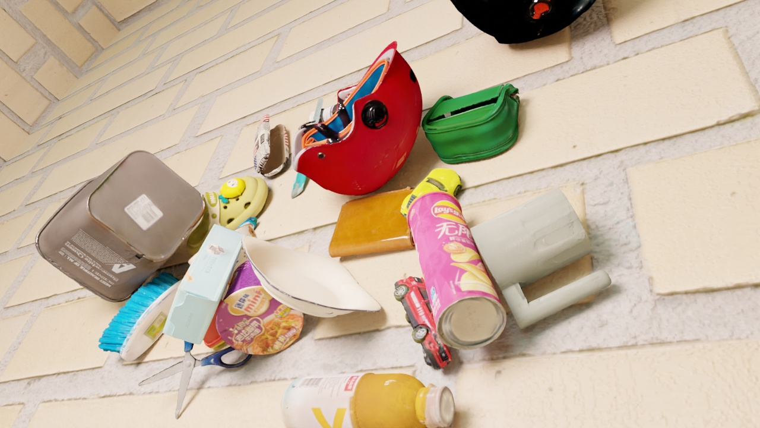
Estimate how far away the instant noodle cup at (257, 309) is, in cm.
74.5
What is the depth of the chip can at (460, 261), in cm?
61.0
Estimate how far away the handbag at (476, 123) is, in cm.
79.7
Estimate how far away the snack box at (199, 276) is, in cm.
72.8
